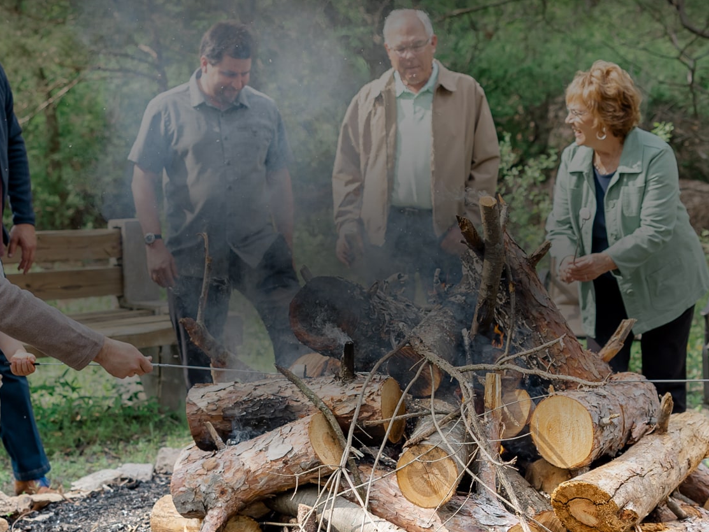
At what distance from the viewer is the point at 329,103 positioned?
22.5 feet

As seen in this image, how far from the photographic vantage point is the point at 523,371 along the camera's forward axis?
2.85 metres

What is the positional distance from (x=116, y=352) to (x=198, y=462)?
0.57 metres

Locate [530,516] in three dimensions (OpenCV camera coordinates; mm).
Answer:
(429, 610, 2720)

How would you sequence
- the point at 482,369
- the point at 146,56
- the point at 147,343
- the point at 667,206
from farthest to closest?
the point at 146,56
the point at 147,343
the point at 667,206
the point at 482,369

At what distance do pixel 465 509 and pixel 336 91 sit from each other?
172 inches

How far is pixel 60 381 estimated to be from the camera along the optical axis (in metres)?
5.13

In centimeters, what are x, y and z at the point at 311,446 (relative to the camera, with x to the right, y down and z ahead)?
(-11, 46, 283)

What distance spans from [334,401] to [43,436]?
2.44 metres

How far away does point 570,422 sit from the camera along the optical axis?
2.83m

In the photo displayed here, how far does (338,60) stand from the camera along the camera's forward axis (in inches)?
263

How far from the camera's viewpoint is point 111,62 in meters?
8.33

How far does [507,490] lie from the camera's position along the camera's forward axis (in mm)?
2726

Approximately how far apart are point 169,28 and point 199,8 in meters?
0.53

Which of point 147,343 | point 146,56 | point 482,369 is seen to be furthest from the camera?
point 146,56

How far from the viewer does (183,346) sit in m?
4.46

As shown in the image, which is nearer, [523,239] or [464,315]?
[464,315]

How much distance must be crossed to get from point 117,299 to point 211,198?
5.71ft

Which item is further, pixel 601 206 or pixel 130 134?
pixel 130 134

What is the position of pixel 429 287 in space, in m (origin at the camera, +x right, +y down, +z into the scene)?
(0.25, 0.07, 3.68)

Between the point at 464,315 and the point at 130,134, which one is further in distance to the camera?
the point at 130,134

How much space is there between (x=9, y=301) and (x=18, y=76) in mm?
6926

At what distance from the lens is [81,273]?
5.45 m
